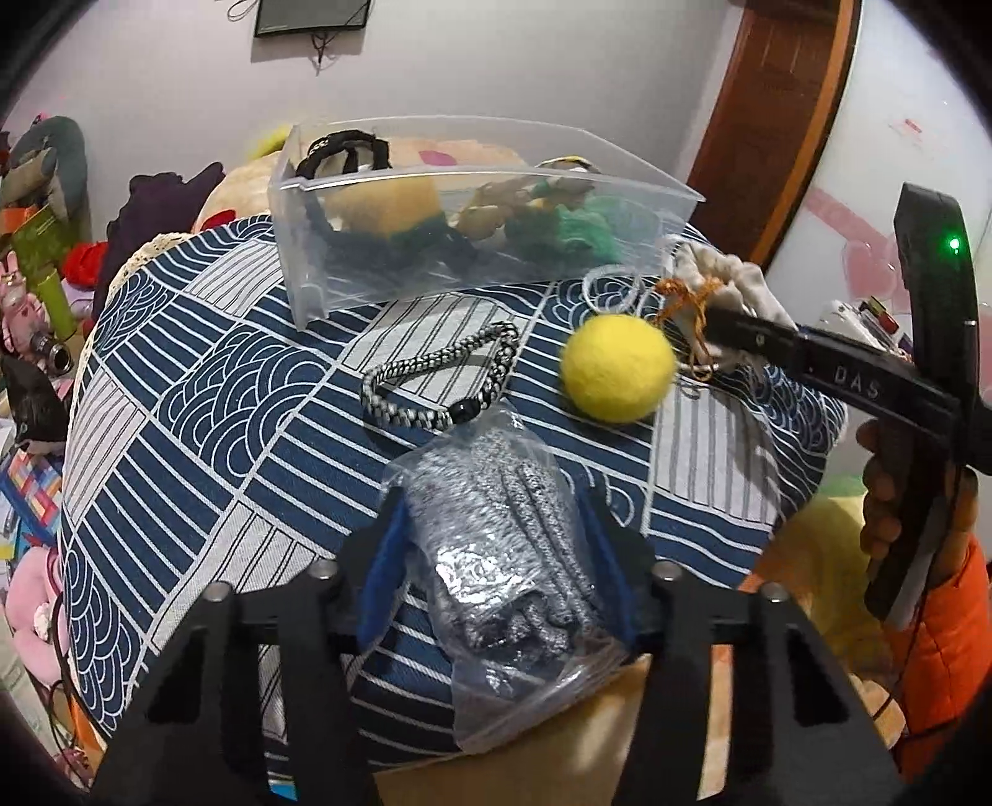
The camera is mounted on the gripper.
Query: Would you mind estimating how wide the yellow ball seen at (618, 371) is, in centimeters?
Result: 4.5
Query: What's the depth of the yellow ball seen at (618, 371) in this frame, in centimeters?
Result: 13.7
